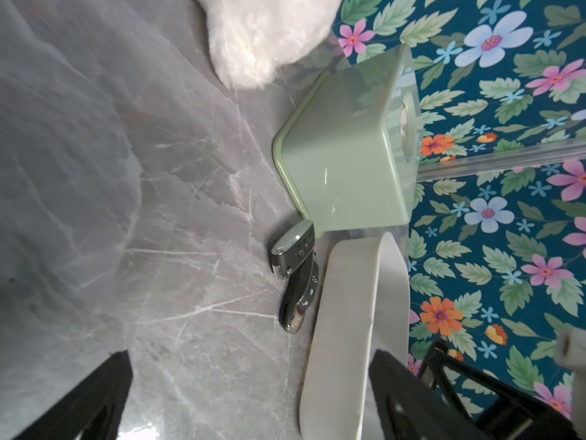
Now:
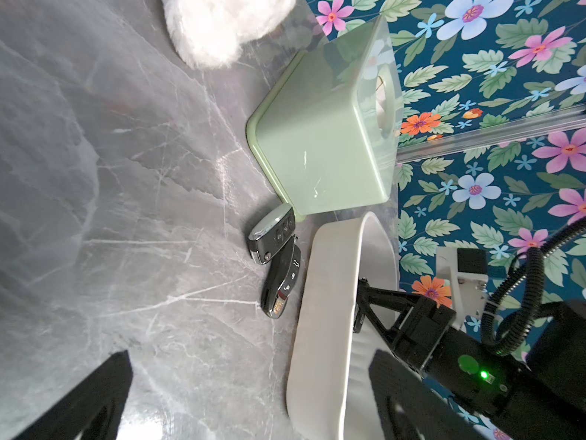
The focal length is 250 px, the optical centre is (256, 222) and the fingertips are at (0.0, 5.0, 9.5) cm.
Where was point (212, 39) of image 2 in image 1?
[250, 63]
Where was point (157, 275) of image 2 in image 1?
[187, 285]
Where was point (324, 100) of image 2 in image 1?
[352, 123]
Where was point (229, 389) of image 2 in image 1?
[247, 403]
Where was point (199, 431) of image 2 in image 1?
out of view
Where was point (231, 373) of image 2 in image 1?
[249, 387]
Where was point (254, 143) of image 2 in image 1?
[279, 160]
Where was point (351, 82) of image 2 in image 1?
[380, 109]
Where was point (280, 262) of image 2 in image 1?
[299, 278]
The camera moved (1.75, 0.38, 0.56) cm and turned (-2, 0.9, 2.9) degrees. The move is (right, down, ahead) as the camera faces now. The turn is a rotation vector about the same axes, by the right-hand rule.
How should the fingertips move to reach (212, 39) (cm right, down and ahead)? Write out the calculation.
In image 1: (250, 63)
Lens distortion: small
With the camera's turn undone = (250, 63) rotated by (2, -0.9, -2.9) degrees = (237, 51)
Shift in x = 237 - 212 = 25 px
Pixels from centre = 237 - 256 = -19 px
Depth = (focal length * move right - pixels from centre * move ahead) / shift = (250 * 1.75 - (-19) * 0.56) / 25 = (437.5 - (-10.64)) / 25 = 448.14 / 25 = 17.9 cm
Right of the camera ~ -3.1 cm
Down from the camera ~ -12.3 cm
From the fingertips = (right, down, depth) - fingertips = (-3.1, -12.3, 17.9) - (0.0, 5.0, 9.5) = (-3.1, -17.3, 8.4) cm
If I closed now, would that point be between the fingertips? no
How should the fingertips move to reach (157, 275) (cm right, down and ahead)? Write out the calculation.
In image 1: (187, 285)
Lens distortion: small
With the camera's turn undone = (187, 285) rotated by (2, -0.9, -2.9) degrees = (186, 280)
Shift in x = 186 - 157 = 29 px
Pixels from centre = 186 - 256 = -70 px
Depth = (focal length * move right - pixels from centre * move ahead) / shift = (250 * 1.75 - (-70) * 0.56) / 29 = (437.5 - (-39.2)) / 29 = 476.7 / 29 = 16.4 cm
Right of the camera ~ -6.4 cm
Down from the camera ~ 3.2 cm
From the fingertips = (right, down, depth) - fingertips = (-6.4, 3.2, 16.4) - (0.0, 5.0, 9.5) = (-6.4, -1.8, 6.9) cm
If I closed now, would that point be between the fingertips? no
